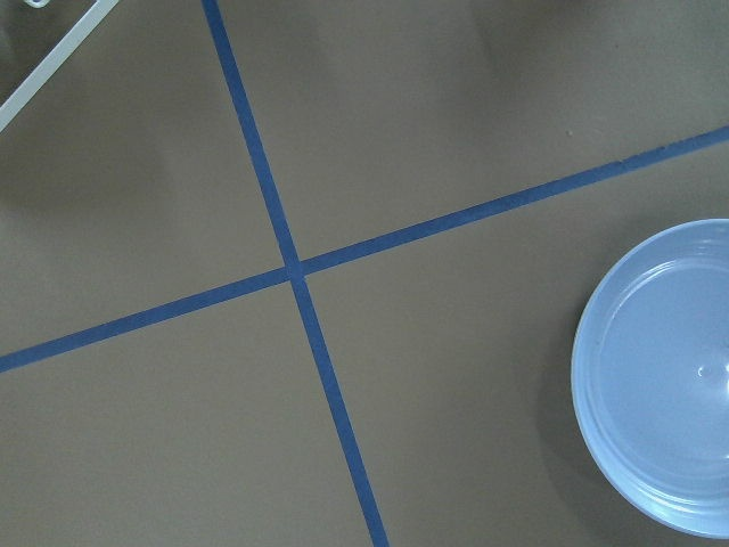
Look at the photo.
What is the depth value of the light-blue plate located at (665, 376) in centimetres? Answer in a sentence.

The light-blue plate located at (665, 376) lies at roughly 35.9 cm from the camera.

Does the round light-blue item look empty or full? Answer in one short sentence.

The part of it in view looks empty.

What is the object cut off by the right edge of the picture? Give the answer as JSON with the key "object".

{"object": "round plate or shallow bowl"}

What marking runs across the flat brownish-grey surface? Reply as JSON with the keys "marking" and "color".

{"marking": "crossing straight lines", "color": "blue"}

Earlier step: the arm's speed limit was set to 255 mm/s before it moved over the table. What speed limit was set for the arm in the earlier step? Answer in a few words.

255 mm/s

